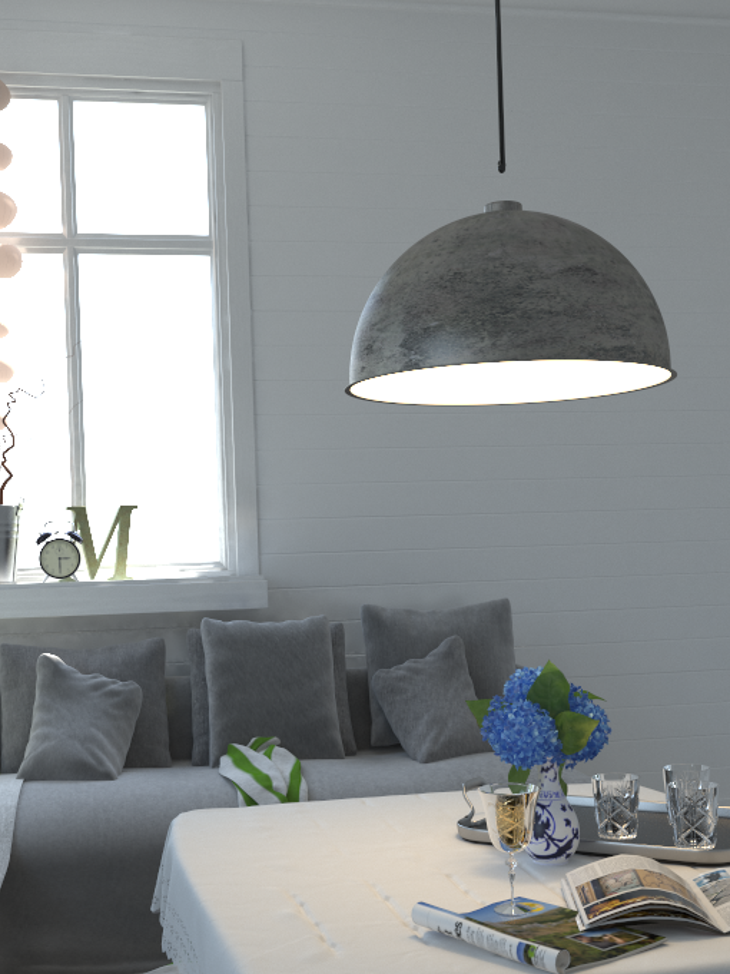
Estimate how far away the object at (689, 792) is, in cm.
256.9
